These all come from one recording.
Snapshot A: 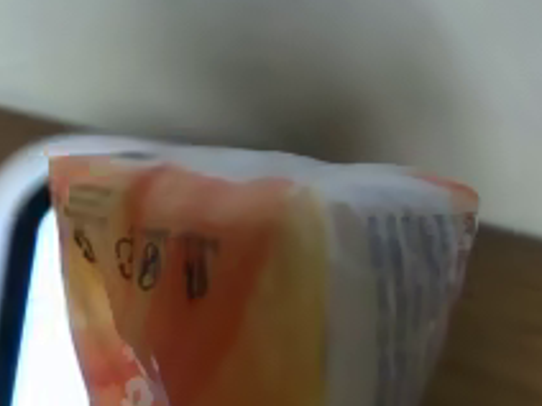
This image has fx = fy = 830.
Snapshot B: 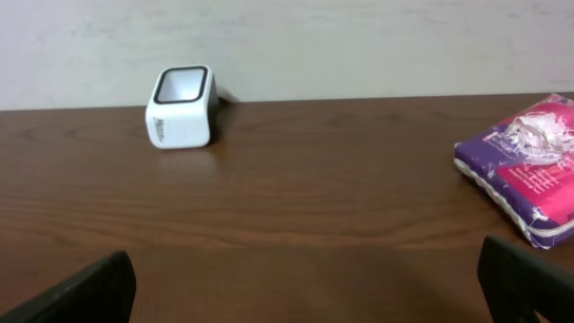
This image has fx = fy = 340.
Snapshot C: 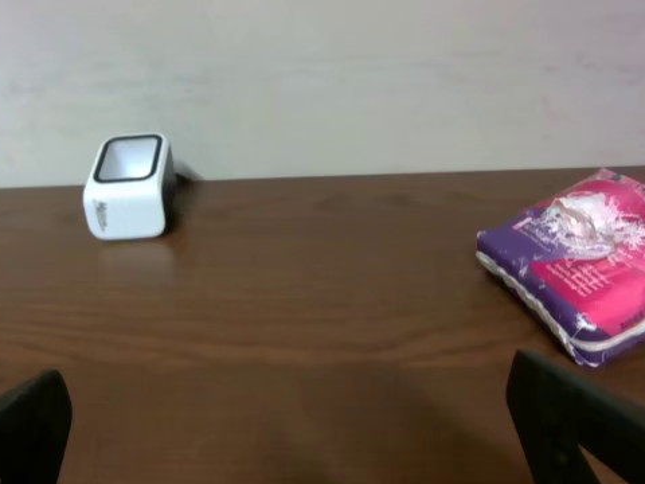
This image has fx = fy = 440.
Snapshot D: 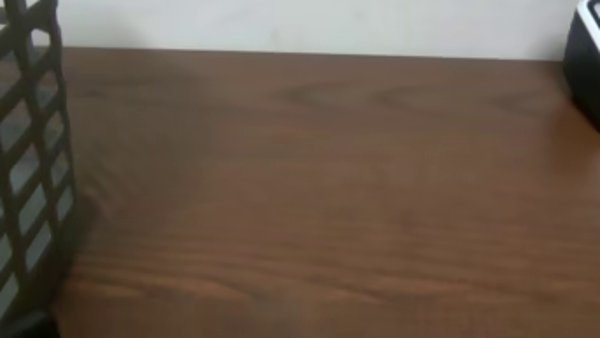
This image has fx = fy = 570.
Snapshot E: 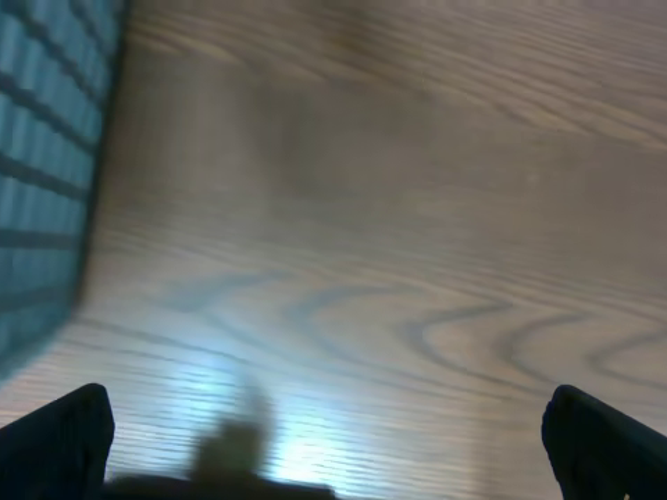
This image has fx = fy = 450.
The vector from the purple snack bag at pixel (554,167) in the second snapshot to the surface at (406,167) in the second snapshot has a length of 6.1 inches.
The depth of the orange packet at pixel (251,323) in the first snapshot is 2.5 inches.
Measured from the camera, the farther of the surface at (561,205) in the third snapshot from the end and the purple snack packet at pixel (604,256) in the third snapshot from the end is the surface at (561,205) in the third snapshot from the end.
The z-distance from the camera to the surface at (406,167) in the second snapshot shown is 16.3 inches.
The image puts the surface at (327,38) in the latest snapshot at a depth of 16.7 inches.
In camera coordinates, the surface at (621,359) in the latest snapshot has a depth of 17.9 inches.
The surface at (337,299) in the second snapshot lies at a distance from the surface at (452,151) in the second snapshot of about 10.4 inches.
